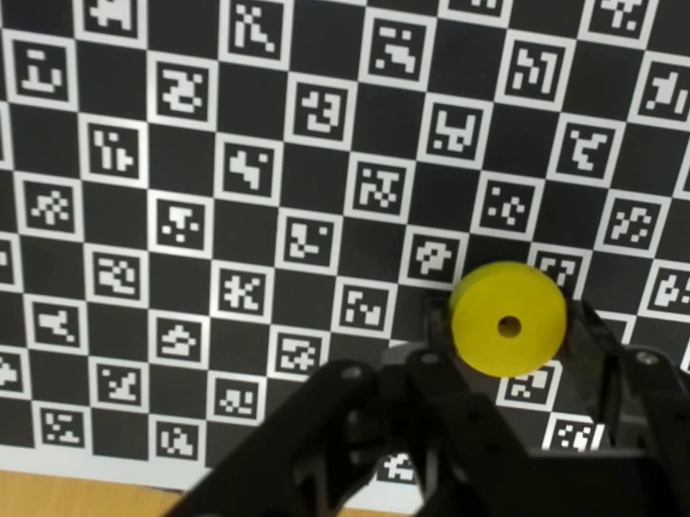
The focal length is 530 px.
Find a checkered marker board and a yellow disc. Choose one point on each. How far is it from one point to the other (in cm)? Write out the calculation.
Checkered marker board: pixel (248, 167), depth ≈ 15.8 cm
Yellow disc: pixel (507, 304), depth ≈ 15.7 cm
Offset across the image ≈ 8.8 cm
Depth offset = 15.8 − 15.7 = 0.1 cm
Distance = √(offset across the image² + depth offset²) = √(8.8² + 0.1²) = 8.8 cm
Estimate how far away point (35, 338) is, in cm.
17.5
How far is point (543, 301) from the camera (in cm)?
15.7
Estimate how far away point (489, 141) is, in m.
0.157
